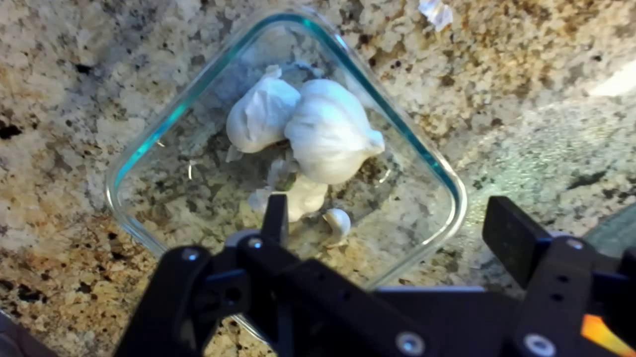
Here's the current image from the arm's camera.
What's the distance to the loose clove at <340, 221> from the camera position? 25.7cm
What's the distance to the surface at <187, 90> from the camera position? 19.3cm
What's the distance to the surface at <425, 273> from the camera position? 29.5cm
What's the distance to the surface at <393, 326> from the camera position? 7.2cm
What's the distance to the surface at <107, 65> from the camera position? 24.7cm
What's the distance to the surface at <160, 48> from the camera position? 24.2cm
